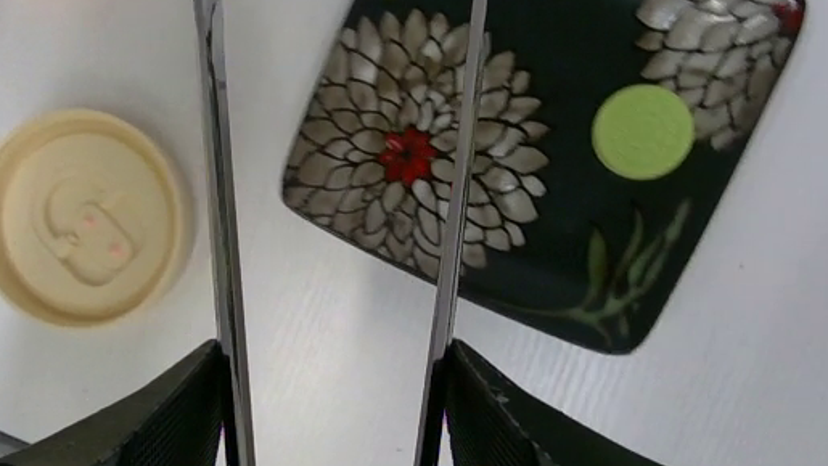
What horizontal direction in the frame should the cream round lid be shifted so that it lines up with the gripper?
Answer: Right
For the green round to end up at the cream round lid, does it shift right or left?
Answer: Left
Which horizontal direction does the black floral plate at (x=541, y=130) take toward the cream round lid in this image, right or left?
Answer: Left
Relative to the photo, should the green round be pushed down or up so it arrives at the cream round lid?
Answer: Down
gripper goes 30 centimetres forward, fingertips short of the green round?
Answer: No
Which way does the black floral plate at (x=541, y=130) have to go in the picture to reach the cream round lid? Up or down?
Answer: Down
